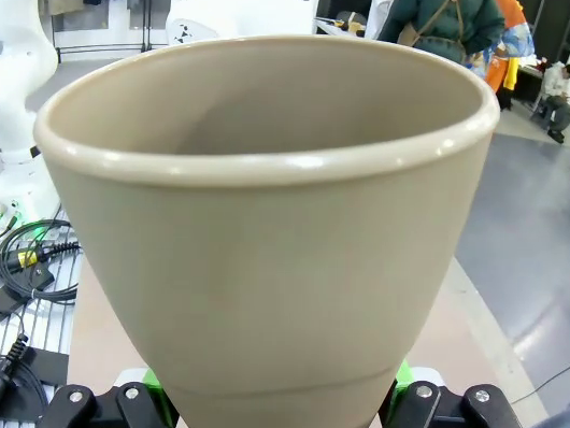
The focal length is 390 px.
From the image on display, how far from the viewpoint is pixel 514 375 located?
1446mm

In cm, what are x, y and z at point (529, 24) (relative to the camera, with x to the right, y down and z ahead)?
(324.5, -253.3, 404.0)

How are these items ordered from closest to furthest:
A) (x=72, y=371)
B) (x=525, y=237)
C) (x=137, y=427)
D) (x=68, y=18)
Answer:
1. (x=137, y=427)
2. (x=72, y=371)
3. (x=525, y=237)
4. (x=68, y=18)

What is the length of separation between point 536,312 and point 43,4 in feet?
14.474

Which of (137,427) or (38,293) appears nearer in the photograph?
(137,427)

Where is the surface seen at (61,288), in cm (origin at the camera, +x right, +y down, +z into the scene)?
(-43.1, 14.2, 66.2)

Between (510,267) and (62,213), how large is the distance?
7.316 feet

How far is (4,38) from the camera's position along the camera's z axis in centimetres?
53.4

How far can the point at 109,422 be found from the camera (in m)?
0.082

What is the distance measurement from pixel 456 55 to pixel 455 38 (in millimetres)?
86

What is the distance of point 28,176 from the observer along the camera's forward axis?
699 mm

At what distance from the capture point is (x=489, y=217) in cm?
238.9

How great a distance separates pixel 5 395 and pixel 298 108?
65.2 cm

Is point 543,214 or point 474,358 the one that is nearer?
point 474,358

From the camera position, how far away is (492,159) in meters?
3.102

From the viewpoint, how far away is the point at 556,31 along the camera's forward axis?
13.480 ft

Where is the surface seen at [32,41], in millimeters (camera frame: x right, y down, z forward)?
(-477, -332, 584)

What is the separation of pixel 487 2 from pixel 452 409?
2.023 meters

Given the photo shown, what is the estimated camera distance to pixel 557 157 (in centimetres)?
359.2

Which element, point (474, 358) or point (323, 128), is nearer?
point (323, 128)

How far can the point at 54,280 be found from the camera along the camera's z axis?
66.8 centimetres

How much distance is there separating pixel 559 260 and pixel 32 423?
2.798 m

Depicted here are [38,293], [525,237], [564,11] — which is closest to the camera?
[38,293]
